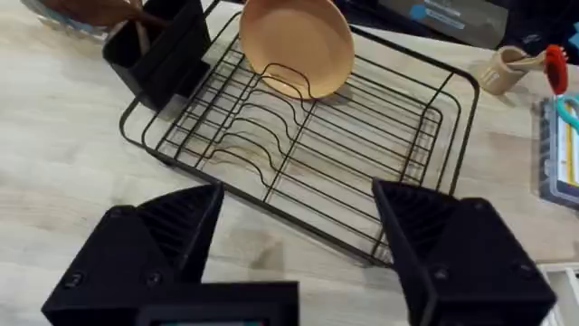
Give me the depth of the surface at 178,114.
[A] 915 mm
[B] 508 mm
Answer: B
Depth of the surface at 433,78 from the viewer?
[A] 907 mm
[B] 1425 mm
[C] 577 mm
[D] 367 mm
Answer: C
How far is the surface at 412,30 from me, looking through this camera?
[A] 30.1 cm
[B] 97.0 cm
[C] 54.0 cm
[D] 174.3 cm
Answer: D
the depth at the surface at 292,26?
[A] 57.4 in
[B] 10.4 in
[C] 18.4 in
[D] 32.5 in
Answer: C
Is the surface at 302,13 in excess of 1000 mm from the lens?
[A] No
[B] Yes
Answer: A
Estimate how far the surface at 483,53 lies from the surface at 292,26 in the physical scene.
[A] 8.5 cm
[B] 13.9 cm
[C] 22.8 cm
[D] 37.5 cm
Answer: D
